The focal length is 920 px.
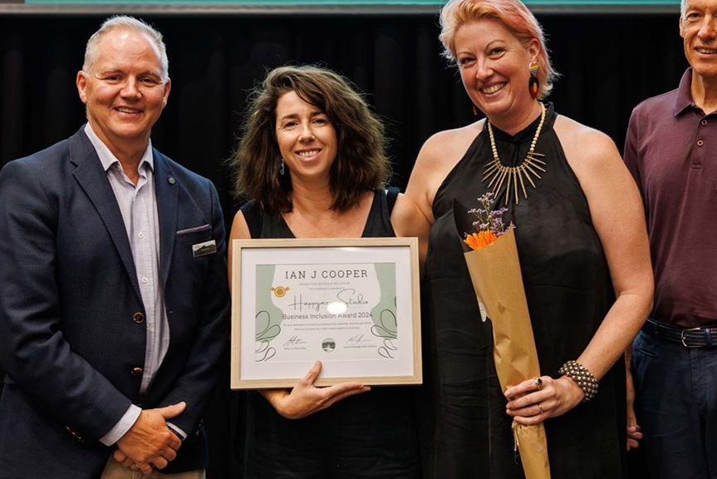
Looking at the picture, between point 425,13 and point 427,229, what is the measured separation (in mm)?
1415

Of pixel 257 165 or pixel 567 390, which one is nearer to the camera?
pixel 567 390

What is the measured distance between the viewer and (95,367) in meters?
2.09

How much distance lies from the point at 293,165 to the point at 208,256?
1.03 ft

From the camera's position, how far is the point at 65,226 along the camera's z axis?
6.84 ft

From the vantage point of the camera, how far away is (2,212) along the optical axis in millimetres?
2077

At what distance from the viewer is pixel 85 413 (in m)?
2.02

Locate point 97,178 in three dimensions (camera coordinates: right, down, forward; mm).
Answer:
(-593, -140, 2139)

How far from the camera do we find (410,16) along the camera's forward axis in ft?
11.1

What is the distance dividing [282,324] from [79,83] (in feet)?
2.53

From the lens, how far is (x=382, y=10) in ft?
11.1

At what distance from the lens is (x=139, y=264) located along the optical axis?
215 cm

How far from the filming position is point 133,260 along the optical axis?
2.13 m

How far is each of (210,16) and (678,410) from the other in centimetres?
216

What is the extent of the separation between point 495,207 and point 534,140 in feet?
0.60

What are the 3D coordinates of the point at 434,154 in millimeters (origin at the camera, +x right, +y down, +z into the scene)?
(180, -202, 2180)

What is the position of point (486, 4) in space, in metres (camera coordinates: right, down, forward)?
(0.28, -0.51, 1.99)

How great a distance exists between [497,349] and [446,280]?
0.22 meters

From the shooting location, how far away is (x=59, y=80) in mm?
3548
